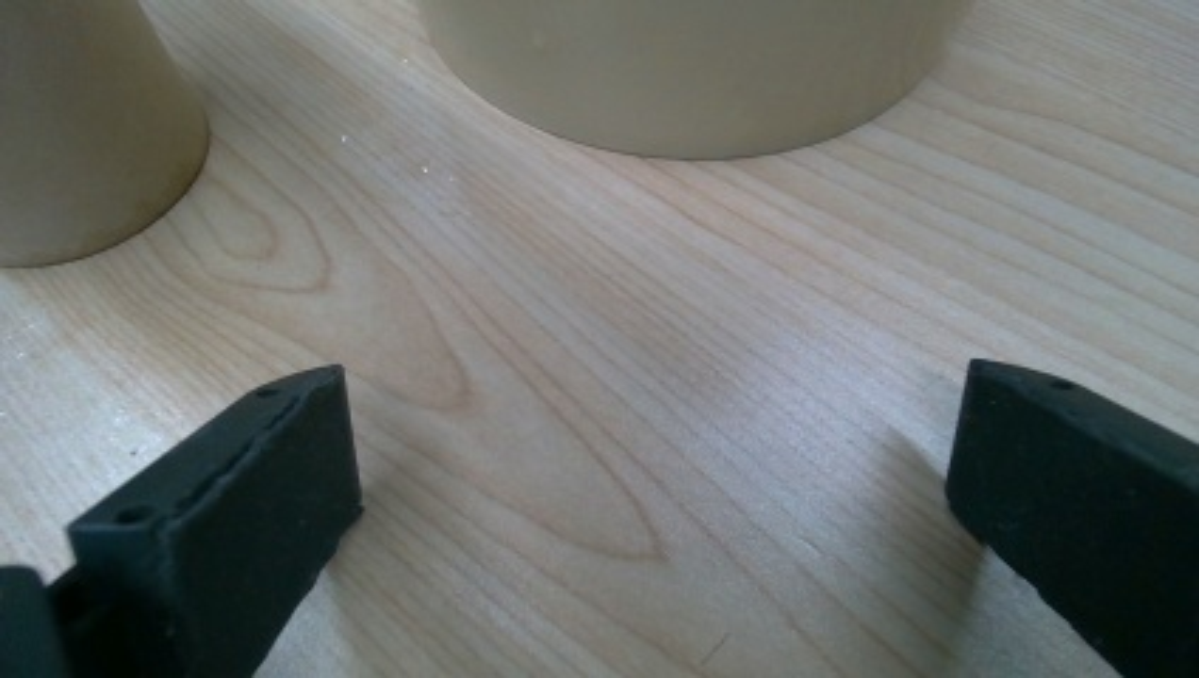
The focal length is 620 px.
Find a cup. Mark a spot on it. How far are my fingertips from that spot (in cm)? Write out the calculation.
Where the fingertips would meet: pixel (646, 386), depth ≈ 11.2 cm
Cup: pixel (677, 77), depth ≈ 10.9 cm
Forward = object depth - fingertip depth = 10.9 - 11.2 = -0.3 cm
Right of the fingertips ≈ 0.5 cm
Down from the fingertips ≈ -5.5 cm
Straight-line distance = √(forward² + right² + down²) = √((-0.3)² + 0.5² + (-5.5)²) = 5.5 cm
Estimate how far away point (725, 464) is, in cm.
9.8
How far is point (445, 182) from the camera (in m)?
0.124
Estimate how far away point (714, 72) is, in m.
0.108
